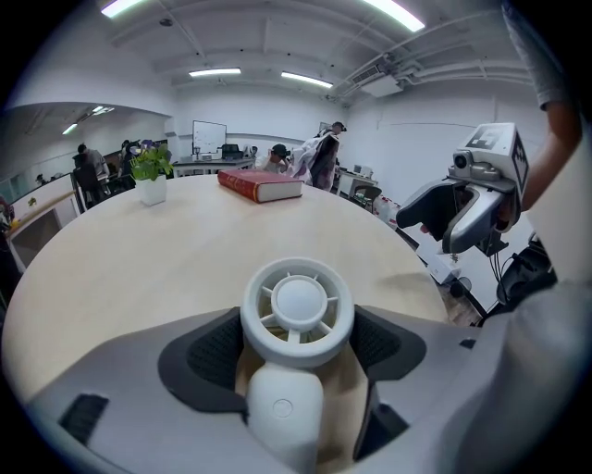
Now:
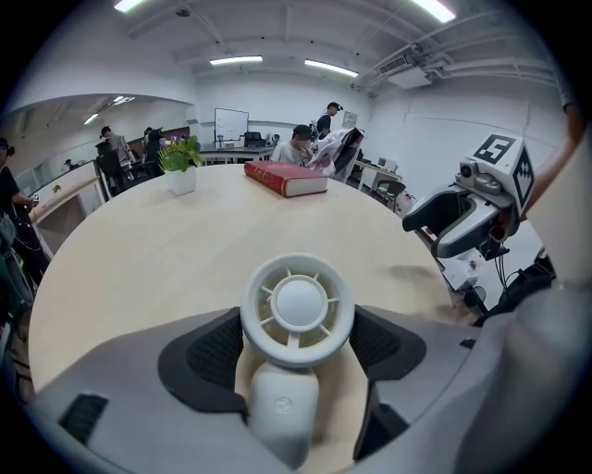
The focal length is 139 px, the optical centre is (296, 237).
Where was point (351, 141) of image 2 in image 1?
[325, 149]
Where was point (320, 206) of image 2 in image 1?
[295, 211]
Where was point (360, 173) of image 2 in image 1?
[337, 181]
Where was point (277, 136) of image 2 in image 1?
[254, 148]
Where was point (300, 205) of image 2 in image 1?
[273, 210]
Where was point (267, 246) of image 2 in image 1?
[234, 251]
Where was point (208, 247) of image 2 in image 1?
[171, 255]
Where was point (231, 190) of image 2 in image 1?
[203, 198]
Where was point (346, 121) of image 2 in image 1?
[321, 131]
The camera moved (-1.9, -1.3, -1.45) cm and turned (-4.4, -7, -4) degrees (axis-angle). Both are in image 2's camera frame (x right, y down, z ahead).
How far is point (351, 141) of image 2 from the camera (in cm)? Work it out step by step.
In image 1: (325, 149)
Lens distortion: too large to triangulate
Depth by eye ≈ 75.3 cm
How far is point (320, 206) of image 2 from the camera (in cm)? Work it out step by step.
In image 1: (295, 211)
Lens distortion: small
Without the rotation = (295, 211) rotated by (4.4, 7, 4) degrees = (314, 200)
Parallax in x = 314 - 320 = -6 px, too small to triangulate
Depth by eye ≈ 33.9 cm
